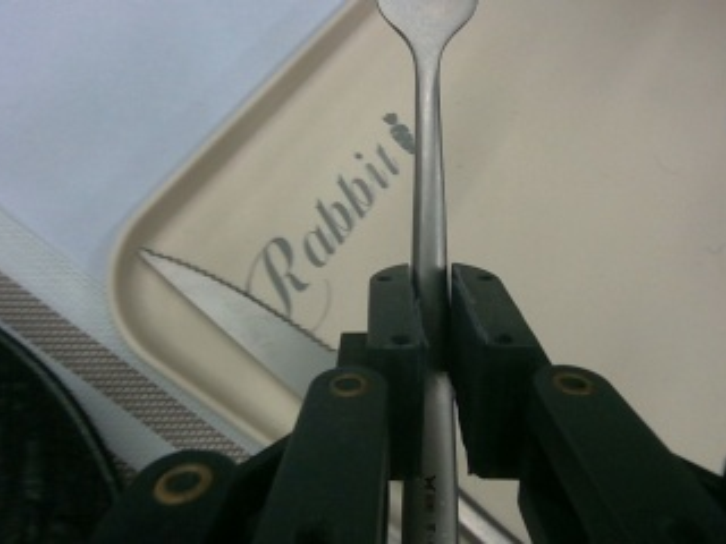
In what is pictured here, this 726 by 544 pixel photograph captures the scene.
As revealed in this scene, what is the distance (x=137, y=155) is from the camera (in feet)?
0.60

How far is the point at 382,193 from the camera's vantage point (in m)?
0.20

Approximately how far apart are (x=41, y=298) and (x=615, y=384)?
0.21 metres

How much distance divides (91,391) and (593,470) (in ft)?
0.51

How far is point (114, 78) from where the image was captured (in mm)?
191

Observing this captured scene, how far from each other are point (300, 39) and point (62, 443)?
0.567 feet

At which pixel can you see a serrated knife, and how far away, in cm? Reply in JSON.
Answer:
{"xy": [239, 316], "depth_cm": 17.0}

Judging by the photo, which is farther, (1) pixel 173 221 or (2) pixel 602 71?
(2) pixel 602 71

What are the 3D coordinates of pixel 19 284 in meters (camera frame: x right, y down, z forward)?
(-0.111, 0.004, 0.164)

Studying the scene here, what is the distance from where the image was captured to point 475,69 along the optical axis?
22.2cm

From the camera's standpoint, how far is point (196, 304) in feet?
0.55

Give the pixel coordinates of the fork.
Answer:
[427,137]

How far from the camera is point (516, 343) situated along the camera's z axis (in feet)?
0.23

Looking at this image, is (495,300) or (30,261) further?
(30,261)

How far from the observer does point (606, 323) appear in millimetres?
199

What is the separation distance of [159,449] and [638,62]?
0.28 meters

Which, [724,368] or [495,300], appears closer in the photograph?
[495,300]

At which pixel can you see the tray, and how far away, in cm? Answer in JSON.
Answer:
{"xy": [613, 227], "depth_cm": 21.2}

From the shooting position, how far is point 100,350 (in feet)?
0.53

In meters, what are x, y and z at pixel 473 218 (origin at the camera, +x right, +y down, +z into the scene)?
(0.045, -0.022, 0.200)
